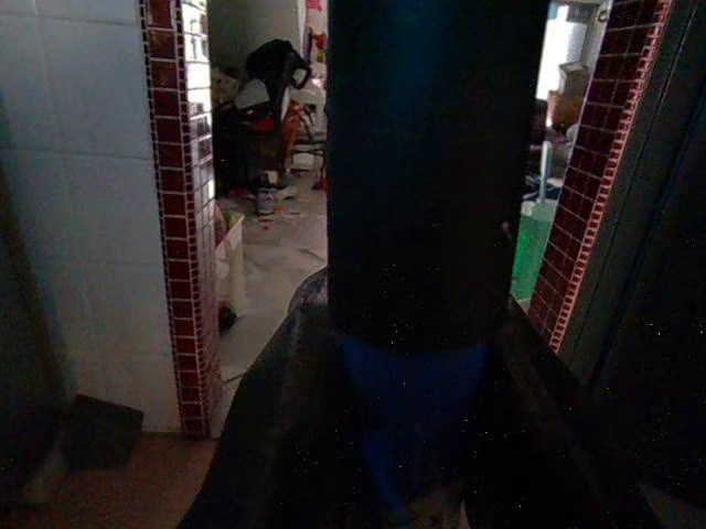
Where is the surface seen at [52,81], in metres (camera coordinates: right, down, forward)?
(-0.534, -0.318, 0.800)

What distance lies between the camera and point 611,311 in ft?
3.343

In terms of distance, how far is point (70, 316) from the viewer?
1.010 metres

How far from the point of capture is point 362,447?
0.067 metres

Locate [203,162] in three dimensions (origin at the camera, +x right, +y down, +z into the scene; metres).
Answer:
(-0.314, -0.204, 0.947)

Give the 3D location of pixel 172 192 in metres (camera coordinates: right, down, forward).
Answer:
(-0.351, -0.131, 0.878)

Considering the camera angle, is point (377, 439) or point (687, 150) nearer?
point (377, 439)

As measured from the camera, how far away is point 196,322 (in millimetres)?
1007

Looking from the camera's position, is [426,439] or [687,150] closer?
[426,439]

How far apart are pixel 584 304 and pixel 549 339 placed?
5.04 inches

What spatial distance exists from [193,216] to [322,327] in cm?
90.2

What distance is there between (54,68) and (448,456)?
974 millimetres

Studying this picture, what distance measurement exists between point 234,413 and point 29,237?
108.4 cm

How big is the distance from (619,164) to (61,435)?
134.8 cm

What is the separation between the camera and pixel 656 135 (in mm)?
850

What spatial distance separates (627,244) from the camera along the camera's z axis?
94.9 cm

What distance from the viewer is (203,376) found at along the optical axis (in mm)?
1077

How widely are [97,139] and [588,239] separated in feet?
3.328

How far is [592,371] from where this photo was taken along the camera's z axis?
1.095 m

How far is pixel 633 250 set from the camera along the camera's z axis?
95.2cm

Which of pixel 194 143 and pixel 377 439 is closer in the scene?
pixel 377 439
